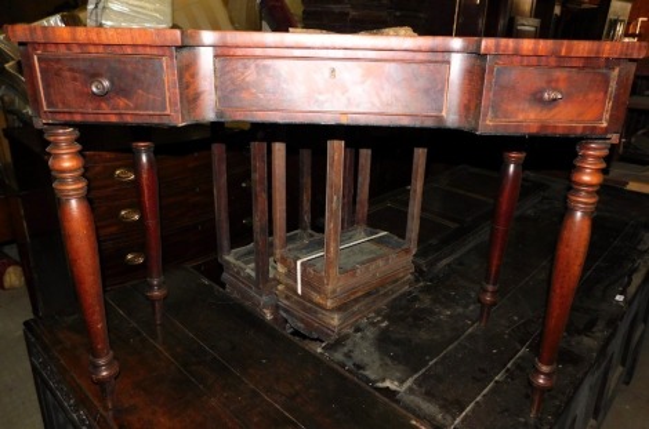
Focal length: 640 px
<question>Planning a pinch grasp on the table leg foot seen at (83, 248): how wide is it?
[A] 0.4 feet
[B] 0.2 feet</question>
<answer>B</answer>
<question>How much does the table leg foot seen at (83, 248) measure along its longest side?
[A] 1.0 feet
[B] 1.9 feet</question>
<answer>B</answer>
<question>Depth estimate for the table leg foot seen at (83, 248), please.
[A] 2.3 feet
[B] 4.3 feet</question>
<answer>B</answer>
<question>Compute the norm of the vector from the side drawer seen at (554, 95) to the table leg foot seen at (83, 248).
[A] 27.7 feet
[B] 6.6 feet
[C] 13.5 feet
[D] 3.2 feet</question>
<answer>D</answer>
